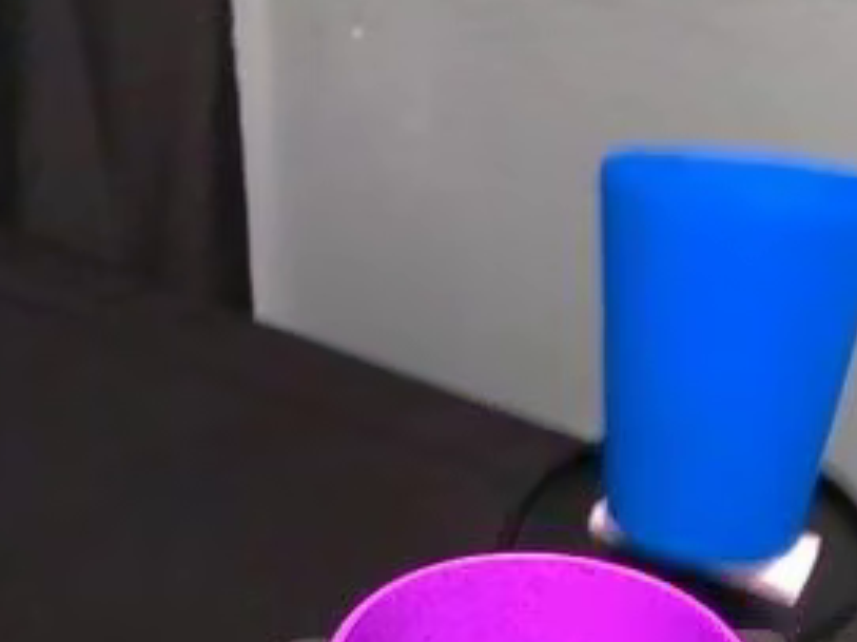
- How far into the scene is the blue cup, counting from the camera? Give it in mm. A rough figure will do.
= 241
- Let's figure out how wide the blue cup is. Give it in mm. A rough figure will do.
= 50
